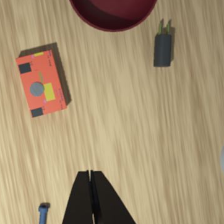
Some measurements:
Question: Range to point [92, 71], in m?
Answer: 0.451

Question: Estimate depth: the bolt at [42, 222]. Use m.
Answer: 0.438

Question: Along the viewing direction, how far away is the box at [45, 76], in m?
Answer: 0.411

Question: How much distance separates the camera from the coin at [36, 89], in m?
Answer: 0.408

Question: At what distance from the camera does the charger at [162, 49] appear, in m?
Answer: 0.448

